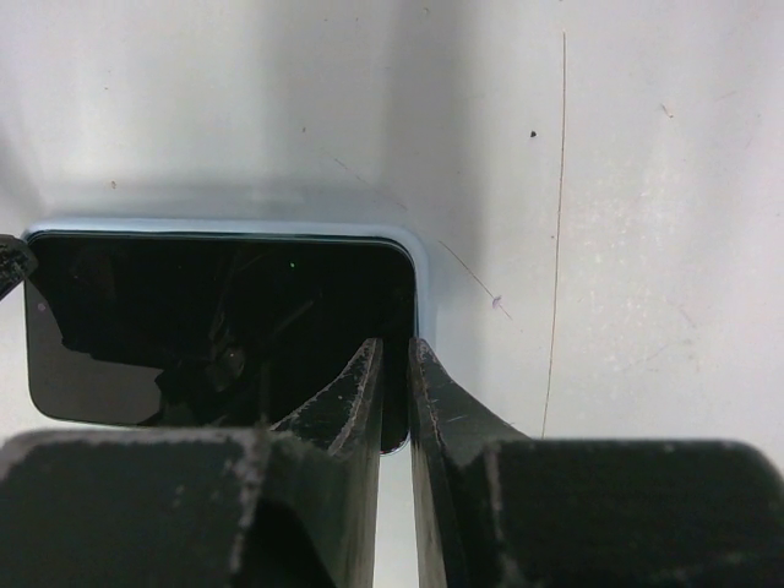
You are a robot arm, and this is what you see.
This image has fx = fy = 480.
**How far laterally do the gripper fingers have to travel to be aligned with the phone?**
left 3.0 inches

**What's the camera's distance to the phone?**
6.7 inches

